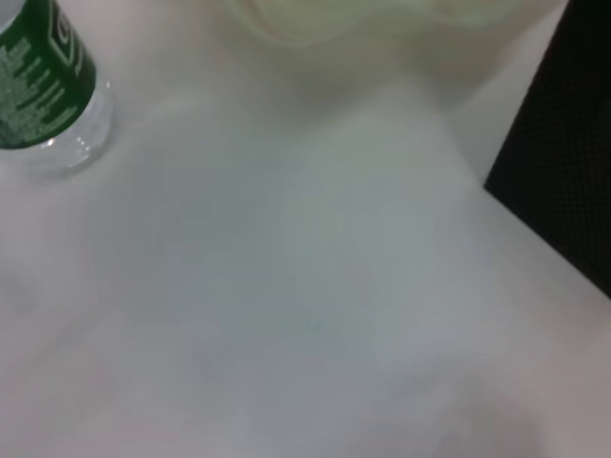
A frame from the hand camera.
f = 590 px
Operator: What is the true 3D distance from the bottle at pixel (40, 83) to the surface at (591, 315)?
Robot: 22.0cm
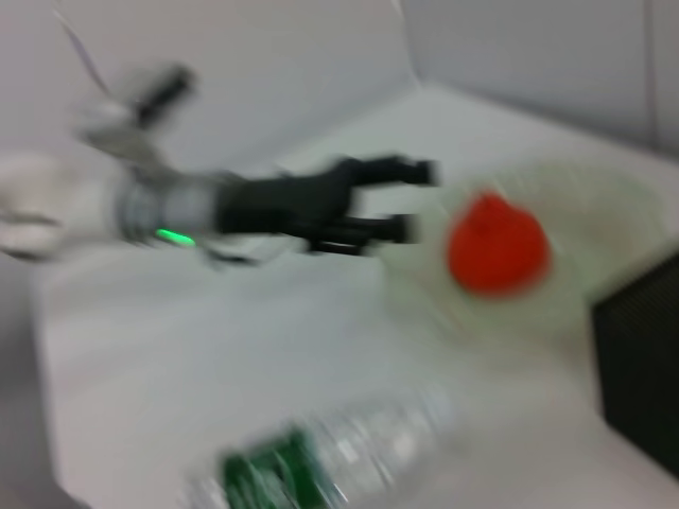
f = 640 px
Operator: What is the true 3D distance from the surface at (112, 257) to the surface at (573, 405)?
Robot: 53.8cm
